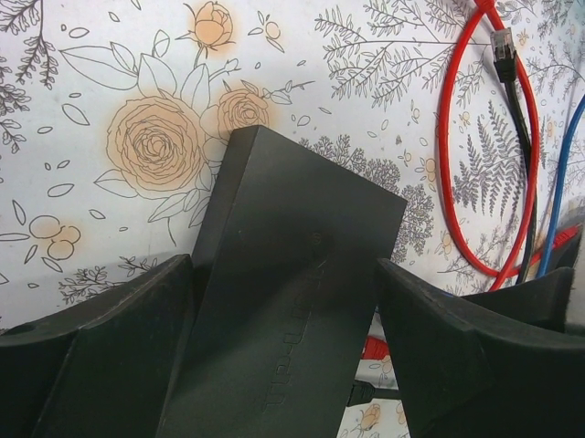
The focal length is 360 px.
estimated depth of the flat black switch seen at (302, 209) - 15 cm.
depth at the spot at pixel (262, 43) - 16 cm.
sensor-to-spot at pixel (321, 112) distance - 19 cm.
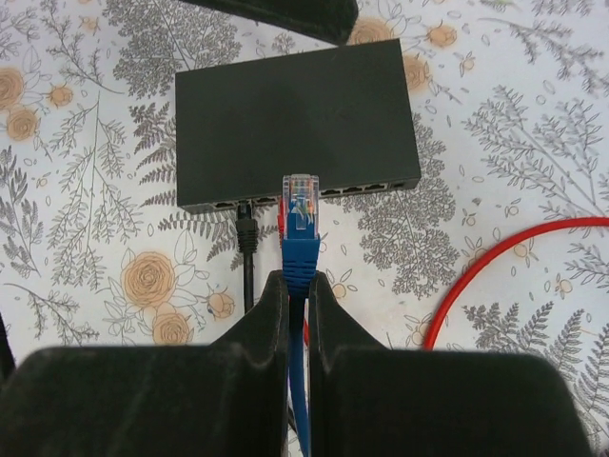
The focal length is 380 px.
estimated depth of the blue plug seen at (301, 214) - 12 cm.
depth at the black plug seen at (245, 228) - 25 cm.
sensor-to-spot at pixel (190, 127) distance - 26 cm.
